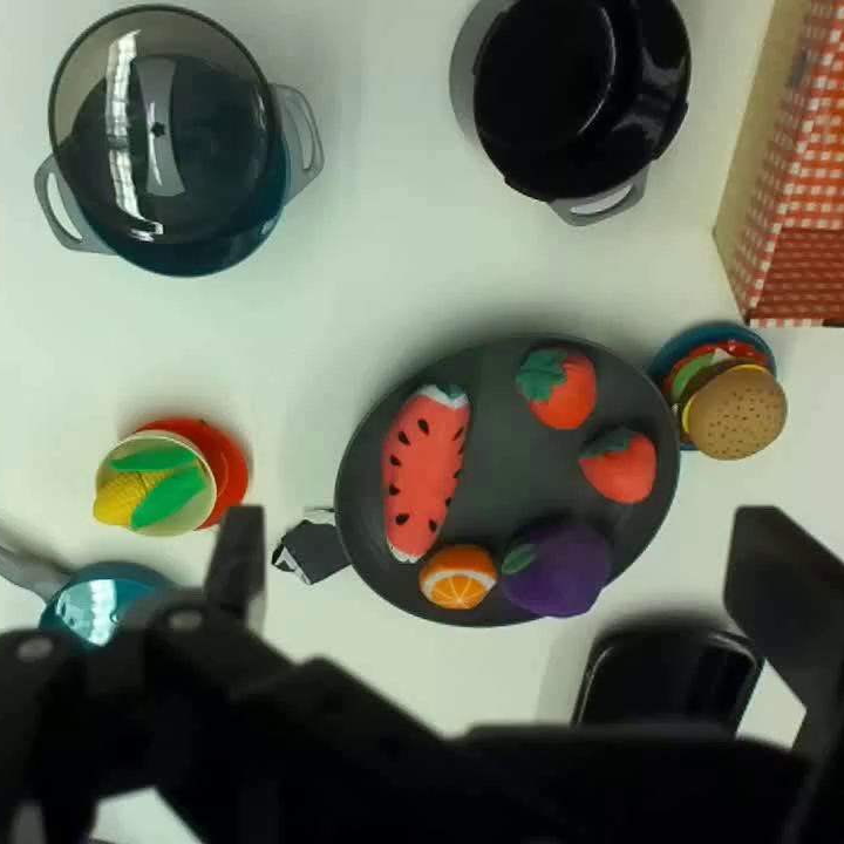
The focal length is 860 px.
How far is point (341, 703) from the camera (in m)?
0.092
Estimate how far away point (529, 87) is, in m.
0.506
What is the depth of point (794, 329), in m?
0.613
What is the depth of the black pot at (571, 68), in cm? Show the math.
Physical span ~ 12.3 cm
Edges: (456, 112), (685, 112)
Span in the image = 685 - 456 = 229 px
Depth = focal length * physical span / span in the image = 860 * 12.3 / 229 = 46.2 cm
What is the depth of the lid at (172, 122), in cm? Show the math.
Physical span ~ 11.0 cm
Edges: (54, 147), (270, 102)
Span in the image = sqrt((270 - 54)**2 + (147 - 102)**2) = 221 px
Depth = focal length * physical span / span in the image = 860 * 11.0 / 221 = 42.8 cm
